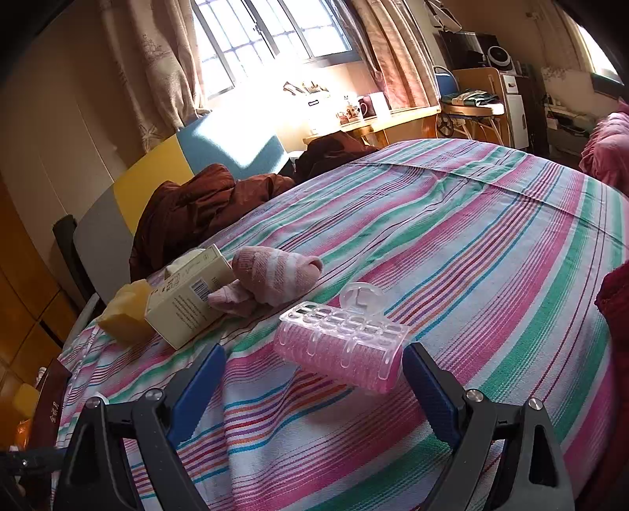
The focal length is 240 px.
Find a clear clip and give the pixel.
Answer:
(342, 342)

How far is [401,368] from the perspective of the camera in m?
0.111

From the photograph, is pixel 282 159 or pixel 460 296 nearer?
pixel 460 296

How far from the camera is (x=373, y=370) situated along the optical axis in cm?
10.0

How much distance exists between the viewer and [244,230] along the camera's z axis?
14.81 inches

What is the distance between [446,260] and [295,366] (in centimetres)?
13.0

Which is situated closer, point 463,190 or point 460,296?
point 460,296

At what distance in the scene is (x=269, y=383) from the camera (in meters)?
0.138

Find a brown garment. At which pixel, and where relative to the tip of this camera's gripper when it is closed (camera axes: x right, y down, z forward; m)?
(189, 212), offset (-0.225, -0.151, 0.256)

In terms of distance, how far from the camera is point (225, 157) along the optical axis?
33.45 inches

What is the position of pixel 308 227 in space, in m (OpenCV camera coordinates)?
(-0.007, -0.061, 0.296)

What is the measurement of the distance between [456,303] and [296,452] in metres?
0.121

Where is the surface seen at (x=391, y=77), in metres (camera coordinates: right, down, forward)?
(0.462, -1.182, 1.017)

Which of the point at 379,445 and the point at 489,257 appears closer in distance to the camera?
the point at 379,445

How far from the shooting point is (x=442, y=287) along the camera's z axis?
0.143 metres

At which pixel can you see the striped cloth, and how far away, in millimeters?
(472, 244), 161 millimeters

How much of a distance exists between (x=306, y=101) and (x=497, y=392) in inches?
50.01

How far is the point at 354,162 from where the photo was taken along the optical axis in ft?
1.492

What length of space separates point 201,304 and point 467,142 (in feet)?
1.700

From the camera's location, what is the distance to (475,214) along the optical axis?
0.186 m
